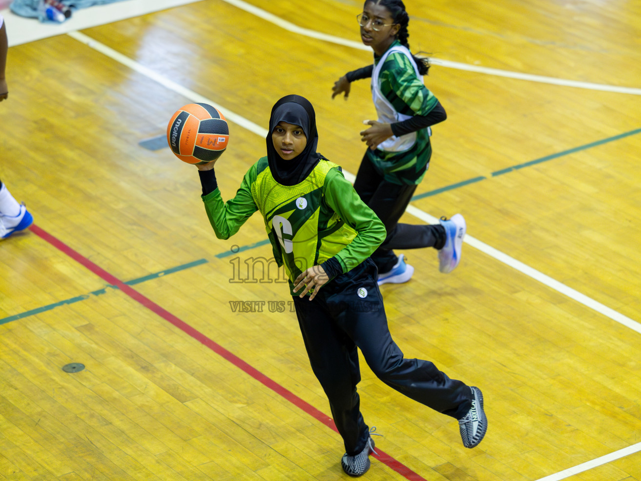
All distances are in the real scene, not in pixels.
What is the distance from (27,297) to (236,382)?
2.35 meters

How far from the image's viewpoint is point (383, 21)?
1152 centimetres

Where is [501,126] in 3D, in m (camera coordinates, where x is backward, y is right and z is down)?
(-18.45, 1.80, -1.13)

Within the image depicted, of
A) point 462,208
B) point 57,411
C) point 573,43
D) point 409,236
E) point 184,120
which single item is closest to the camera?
point 184,120

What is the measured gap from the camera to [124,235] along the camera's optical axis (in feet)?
48.8

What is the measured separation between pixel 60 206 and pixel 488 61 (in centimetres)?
731

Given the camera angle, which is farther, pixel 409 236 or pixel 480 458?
pixel 409 236

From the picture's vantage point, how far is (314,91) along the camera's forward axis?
19841 millimetres

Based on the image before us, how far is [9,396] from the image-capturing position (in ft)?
37.1

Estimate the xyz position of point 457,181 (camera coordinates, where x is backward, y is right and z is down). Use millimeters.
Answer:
(-16511, 1219, -523)

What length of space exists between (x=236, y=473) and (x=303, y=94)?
985 cm

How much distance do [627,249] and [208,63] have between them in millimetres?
7967

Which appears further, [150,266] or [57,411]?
[150,266]

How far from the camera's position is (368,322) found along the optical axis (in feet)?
29.6

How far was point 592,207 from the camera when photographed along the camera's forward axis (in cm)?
1561

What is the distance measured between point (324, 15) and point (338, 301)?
50.6ft

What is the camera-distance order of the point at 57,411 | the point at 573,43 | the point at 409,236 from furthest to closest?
the point at 573,43 → the point at 409,236 → the point at 57,411

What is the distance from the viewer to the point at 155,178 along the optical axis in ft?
54.4

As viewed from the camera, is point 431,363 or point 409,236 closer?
point 431,363

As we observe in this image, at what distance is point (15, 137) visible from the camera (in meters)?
18.0

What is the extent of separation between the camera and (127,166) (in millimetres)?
16968

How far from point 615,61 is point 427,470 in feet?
39.6

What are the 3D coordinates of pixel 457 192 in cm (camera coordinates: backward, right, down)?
(-1617, 119, -42)
